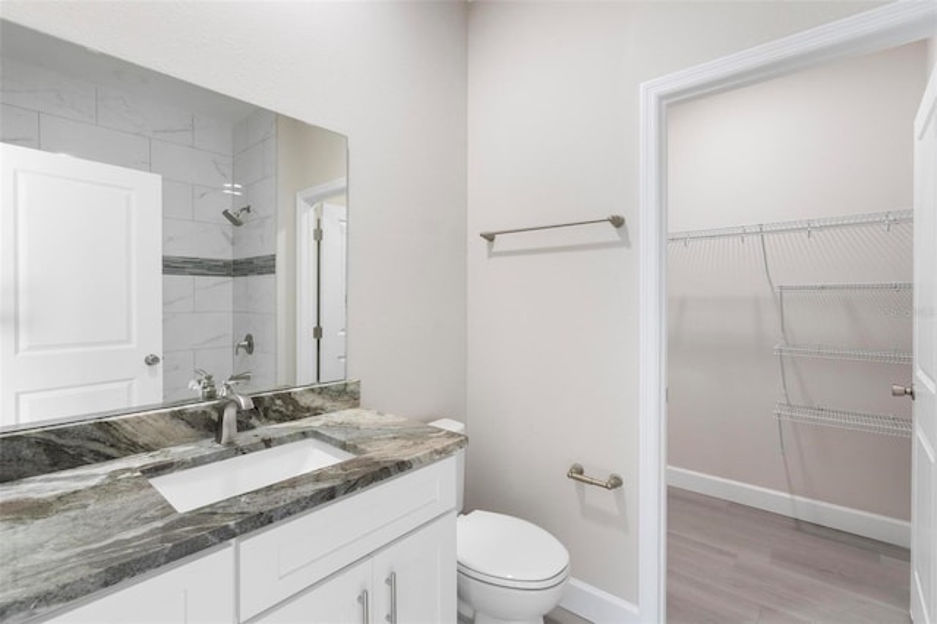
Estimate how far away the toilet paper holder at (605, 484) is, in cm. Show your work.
Edge pixels: (567, 470), (622, 485)
Physical size ≈ 21.4 cm
Size in the image = √((622 − 567)² + (485 − 470)²) = 57 px
Focal length ≈ 470 px
Distance from the camera = focal length × physical size / size in the image = 470 × 21.4 / 57 = 176.5 cm
